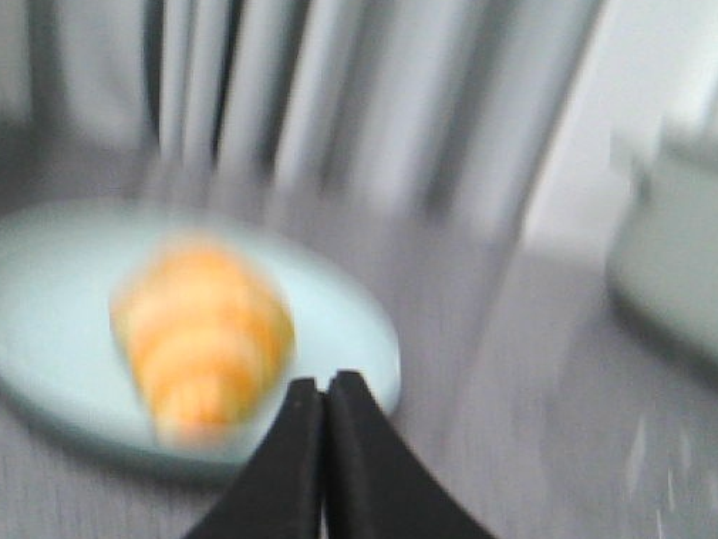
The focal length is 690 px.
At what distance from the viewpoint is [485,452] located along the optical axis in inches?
13.32

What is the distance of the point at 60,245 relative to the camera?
0.37 metres

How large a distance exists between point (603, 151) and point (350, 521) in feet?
2.31

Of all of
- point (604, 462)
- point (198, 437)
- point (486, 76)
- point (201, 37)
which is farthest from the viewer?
point (486, 76)

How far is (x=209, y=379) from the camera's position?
27.5 centimetres

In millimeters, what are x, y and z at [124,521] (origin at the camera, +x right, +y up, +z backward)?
(-79, -84, -237)

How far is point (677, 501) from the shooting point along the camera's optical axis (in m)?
0.35

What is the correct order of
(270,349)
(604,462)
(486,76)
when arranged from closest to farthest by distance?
(270,349), (604,462), (486,76)

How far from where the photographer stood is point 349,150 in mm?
708

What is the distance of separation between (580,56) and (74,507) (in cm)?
60.5

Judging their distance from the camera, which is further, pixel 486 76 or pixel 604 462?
pixel 486 76

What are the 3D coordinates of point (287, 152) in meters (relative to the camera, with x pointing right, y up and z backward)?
(-0.070, 0.114, -0.676)

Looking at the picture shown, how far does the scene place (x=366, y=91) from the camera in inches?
26.96

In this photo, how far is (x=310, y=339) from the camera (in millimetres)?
380

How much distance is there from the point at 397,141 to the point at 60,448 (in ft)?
1.65

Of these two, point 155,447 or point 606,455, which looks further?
point 606,455

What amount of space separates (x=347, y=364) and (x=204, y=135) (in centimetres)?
36.6

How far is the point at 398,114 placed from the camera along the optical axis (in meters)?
0.69

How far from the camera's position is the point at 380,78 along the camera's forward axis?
678 millimetres

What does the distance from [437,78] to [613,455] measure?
41.6cm

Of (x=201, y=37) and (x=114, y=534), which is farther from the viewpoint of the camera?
(x=201, y=37)

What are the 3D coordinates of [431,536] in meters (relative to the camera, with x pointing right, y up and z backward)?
(0.007, -0.026, -0.070)

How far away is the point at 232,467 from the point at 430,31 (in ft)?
1.67
